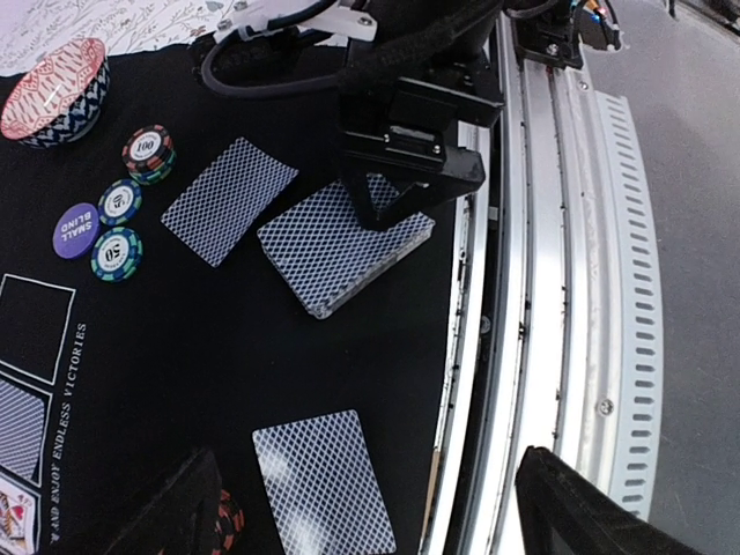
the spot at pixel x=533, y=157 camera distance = 10.6 in.
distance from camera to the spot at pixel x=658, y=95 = 12.1 in.
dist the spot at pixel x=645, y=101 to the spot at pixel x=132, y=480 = 20.9 in.
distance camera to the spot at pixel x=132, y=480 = 7.5 in.
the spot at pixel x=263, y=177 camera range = 10.1 in.
